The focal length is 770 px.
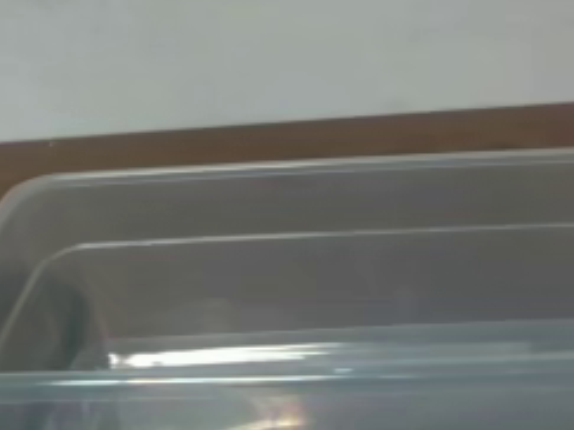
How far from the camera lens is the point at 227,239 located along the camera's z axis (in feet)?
1.113

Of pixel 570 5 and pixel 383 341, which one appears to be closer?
pixel 383 341

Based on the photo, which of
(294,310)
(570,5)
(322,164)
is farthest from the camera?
(570,5)

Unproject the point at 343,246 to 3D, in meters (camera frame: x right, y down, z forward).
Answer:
(0.025, 0.014, 0.342)

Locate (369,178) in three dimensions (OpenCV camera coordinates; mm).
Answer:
(34, -15, 323)

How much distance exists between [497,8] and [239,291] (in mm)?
368

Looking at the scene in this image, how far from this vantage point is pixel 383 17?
60.4 centimetres

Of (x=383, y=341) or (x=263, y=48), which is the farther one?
(x=263, y=48)

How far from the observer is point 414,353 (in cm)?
36.7

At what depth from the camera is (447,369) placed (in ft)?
0.690

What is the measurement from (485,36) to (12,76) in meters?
0.378

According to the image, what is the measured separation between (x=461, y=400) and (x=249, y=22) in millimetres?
438

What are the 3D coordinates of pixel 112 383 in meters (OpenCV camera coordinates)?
(-0.049, 0.047, 0.211)

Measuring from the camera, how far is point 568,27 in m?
0.616

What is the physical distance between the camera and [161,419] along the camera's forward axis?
0.744ft

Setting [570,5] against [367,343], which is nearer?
[367,343]

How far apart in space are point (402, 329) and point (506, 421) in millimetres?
146

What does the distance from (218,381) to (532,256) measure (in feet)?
0.619

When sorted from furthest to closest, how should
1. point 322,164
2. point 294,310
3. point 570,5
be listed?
point 570,5 > point 294,310 > point 322,164

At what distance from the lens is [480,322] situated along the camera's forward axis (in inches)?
14.46

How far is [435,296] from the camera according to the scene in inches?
14.13

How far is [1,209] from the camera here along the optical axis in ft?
0.996

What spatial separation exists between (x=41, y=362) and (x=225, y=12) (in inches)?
14.22
